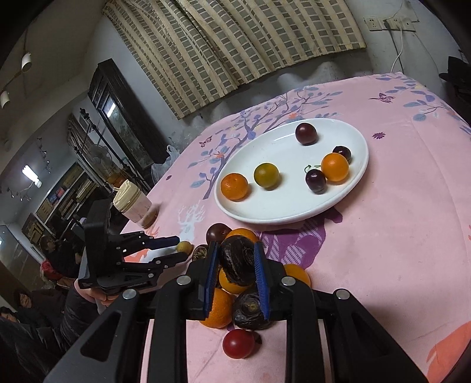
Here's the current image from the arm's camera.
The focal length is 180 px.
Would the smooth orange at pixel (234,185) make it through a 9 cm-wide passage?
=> Yes
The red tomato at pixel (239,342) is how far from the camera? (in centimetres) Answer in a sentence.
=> From where the picture was taken, the red tomato at pixel (239,342) is about 12.2 cm away.
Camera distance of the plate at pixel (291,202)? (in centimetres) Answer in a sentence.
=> In camera coordinates, the plate at pixel (291,202) has a depth of 23.6 cm.
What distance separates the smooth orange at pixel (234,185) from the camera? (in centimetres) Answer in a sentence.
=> The estimated depth of the smooth orange at pixel (234,185) from the camera is 27.8 cm.
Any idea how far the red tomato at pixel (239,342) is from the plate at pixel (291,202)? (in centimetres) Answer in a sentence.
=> The segment joining the red tomato at pixel (239,342) and the plate at pixel (291,202) has a length of 18.0 cm.
